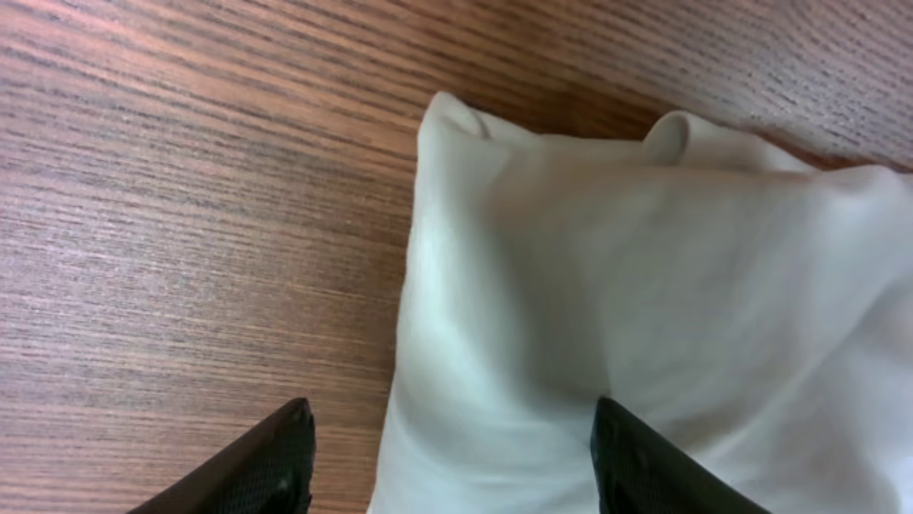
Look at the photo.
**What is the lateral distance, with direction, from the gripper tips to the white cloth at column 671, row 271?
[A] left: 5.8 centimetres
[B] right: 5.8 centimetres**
B

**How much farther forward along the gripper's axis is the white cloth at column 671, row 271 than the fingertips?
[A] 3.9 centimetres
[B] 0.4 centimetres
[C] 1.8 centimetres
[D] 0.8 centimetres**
A

